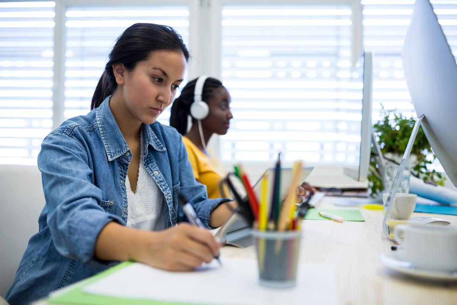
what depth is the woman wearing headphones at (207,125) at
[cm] 251.4 cm
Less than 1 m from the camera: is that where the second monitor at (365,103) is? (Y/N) N
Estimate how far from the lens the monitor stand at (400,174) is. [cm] 135.1 cm
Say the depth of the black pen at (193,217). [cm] 105.6 cm
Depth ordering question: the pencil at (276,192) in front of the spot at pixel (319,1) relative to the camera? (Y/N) Y
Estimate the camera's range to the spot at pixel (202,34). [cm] 331.4 cm
